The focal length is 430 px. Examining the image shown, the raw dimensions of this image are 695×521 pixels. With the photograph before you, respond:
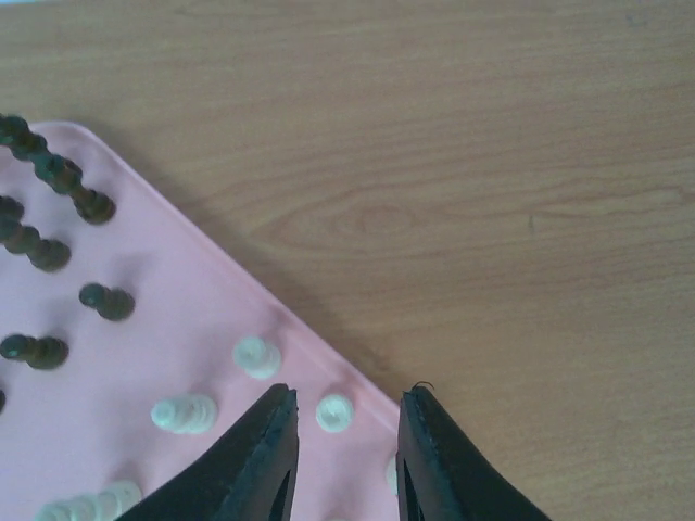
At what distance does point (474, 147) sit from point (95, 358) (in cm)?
22.7

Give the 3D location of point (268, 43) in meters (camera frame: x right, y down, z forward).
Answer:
(-0.051, -0.138, 0.271)

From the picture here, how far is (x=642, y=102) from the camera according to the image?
25.7cm

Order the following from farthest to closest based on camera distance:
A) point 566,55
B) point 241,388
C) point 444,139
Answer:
point 566,55, point 444,139, point 241,388

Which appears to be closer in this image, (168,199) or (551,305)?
(551,305)

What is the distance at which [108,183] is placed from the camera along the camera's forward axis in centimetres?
23.2

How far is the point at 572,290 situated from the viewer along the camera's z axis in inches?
8.46

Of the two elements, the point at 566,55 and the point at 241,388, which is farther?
the point at 566,55

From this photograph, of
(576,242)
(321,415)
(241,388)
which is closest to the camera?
(321,415)

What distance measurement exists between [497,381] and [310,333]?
91mm

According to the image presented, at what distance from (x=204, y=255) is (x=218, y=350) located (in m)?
0.049

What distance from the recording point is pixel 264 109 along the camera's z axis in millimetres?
254

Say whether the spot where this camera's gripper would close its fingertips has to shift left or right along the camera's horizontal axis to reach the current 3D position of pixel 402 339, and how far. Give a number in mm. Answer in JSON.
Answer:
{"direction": "right", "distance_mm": 25}

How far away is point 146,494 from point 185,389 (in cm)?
4.5

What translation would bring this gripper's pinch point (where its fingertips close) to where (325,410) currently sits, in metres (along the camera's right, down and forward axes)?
(-0.010, 0.025, 0.069)

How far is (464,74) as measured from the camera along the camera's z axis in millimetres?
264

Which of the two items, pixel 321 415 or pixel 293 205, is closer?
pixel 321 415

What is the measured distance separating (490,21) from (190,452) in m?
0.307

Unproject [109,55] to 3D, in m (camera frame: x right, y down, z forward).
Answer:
(-0.152, -0.130, 0.268)

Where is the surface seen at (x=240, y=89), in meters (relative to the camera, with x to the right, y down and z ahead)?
(-0.066, -0.104, 0.259)

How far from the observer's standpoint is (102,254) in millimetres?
219

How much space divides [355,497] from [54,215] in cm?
20.9

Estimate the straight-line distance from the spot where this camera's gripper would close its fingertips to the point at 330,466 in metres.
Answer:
0.105

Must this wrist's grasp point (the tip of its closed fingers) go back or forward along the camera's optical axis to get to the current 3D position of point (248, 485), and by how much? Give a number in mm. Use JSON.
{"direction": "back", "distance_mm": 40}

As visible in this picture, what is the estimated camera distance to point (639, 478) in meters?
0.185

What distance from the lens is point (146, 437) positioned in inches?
7.41

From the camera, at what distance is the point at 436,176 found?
23.8 cm
